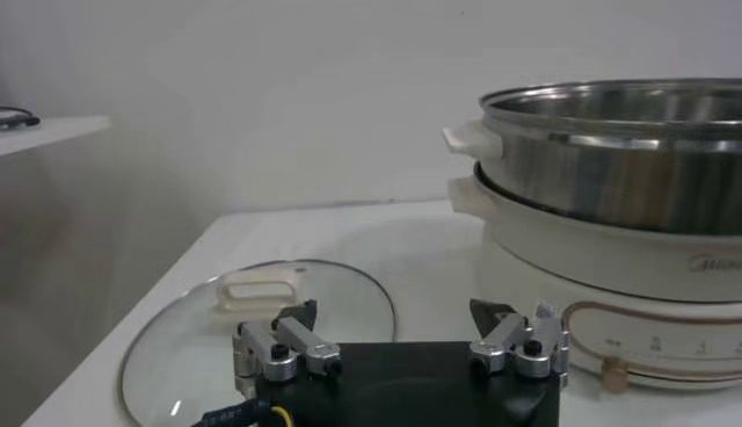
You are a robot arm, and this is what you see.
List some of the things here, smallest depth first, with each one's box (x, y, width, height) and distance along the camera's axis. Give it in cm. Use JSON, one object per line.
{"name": "stainless steel steamer pot", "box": [444, 79, 298, 157], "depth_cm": 23.3}
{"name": "white electric cooker", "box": [450, 176, 292, 215], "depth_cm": 27.5}
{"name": "glass pot lid", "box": [119, 260, 278, 166], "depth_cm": 37.5}
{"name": "white wall shelf", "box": [0, 116, 110, 39], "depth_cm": 48.2}
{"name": "black cable", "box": [0, 106, 41, 25], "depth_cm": 51.4}

